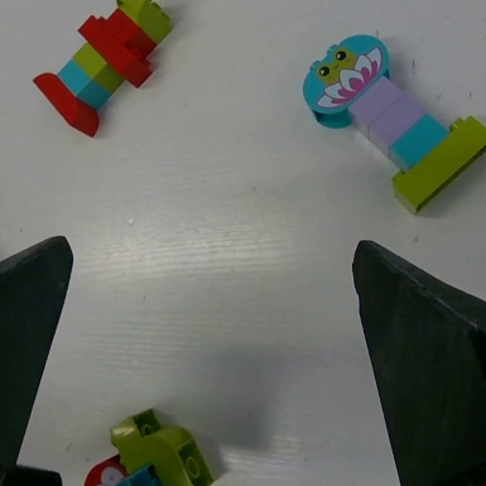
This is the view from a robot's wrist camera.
Which way should the end effector shift to line up with the teal-blue lego at (426,133), left or right?
Options: left | right
right

Determine if the lime-green lego at (417,186) is positioned left of the end effector.
Options: No | Yes
No

If we only count the gripper's forward direction, how far is the teal-blue lego at (426,133) from the fingertips?
Options: 0.254 m | 0.457 m | 0.142 m | 0.821 m
0.142 m

